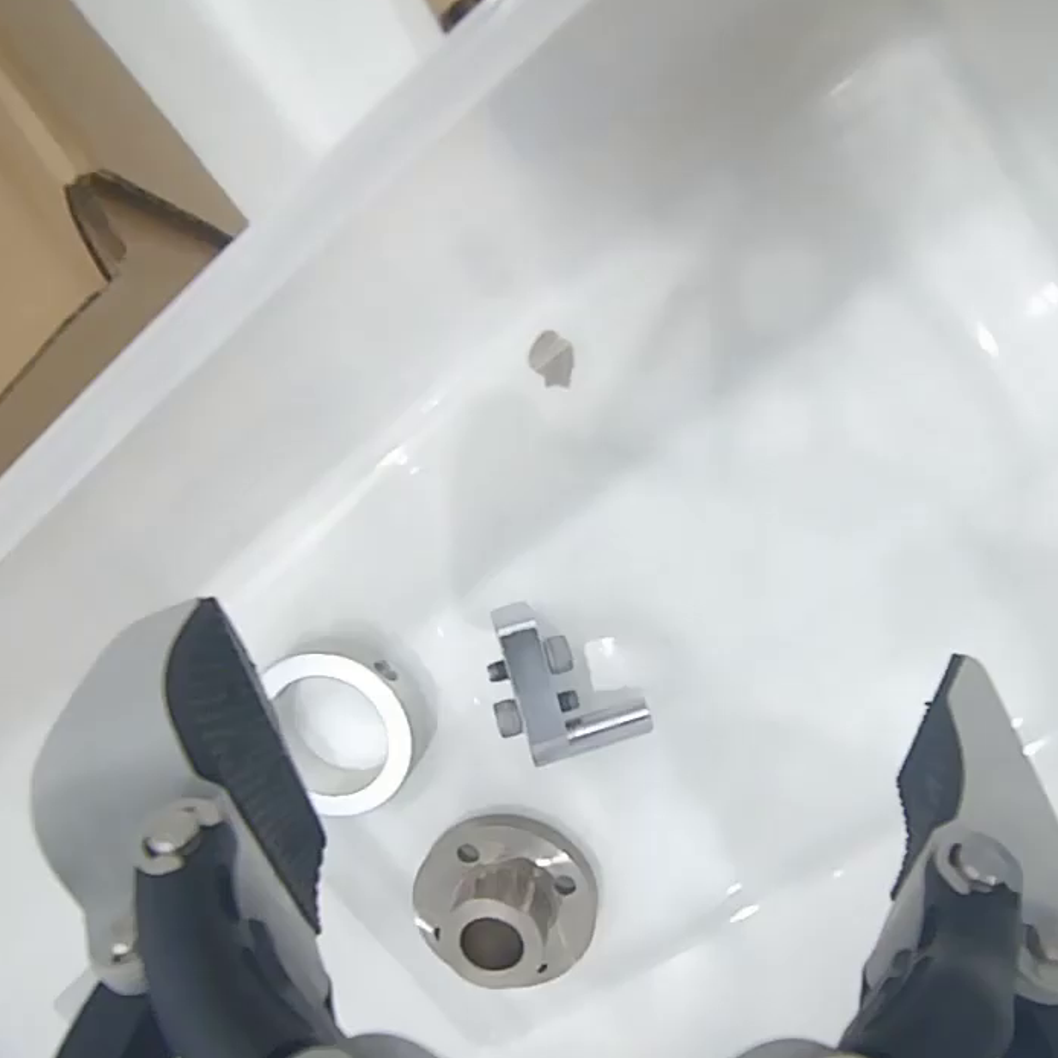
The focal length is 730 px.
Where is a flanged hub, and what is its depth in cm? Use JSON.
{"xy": [506, 901], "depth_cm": 20.4}
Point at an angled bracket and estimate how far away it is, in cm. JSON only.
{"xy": [563, 700], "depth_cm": 18.9}
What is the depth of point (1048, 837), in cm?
9.0
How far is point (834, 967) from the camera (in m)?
0.215
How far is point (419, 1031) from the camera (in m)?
0.240
